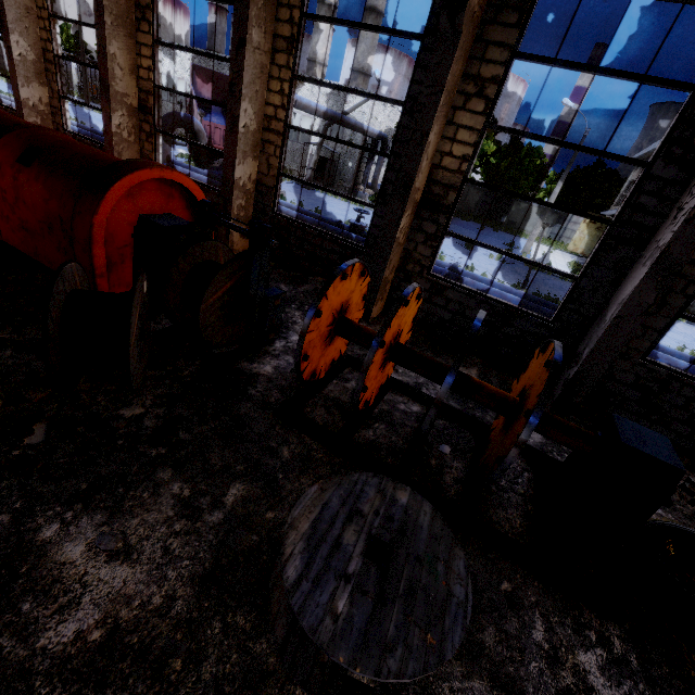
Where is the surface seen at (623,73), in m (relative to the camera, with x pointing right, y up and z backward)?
(4.41, 4.37, -5.54)

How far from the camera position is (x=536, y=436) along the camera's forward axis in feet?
20.2

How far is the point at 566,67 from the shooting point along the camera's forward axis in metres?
5.85

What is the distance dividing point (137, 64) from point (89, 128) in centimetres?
1095

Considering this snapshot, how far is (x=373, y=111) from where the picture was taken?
2980 centimetres

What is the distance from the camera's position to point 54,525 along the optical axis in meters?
3.07

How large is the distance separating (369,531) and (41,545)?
9.05 ft

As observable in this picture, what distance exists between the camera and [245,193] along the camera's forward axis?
908 centimetres

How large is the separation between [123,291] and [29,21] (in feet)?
36.7

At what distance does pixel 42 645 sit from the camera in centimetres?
243

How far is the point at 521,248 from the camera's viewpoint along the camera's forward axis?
102ft

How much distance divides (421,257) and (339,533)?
254 inches

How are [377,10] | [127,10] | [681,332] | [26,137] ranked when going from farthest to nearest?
[377,10]
[681,332]
[127,10]
[26,137]

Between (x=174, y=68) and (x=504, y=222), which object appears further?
(x=504, y=222)

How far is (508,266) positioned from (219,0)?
19.1m

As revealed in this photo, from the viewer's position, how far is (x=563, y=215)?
43531 millimetres

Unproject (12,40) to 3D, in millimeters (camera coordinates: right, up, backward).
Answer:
(-10032, 9187, -10406)

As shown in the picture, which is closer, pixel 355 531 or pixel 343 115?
pixel 355 531

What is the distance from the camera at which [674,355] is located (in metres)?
9.91

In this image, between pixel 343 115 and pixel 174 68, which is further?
pixel 174 68

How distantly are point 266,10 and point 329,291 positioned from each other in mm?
7198

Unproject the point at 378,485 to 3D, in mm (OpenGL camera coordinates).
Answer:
(303, -1357, -3406)

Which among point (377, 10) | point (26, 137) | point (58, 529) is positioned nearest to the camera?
point (58, 529)
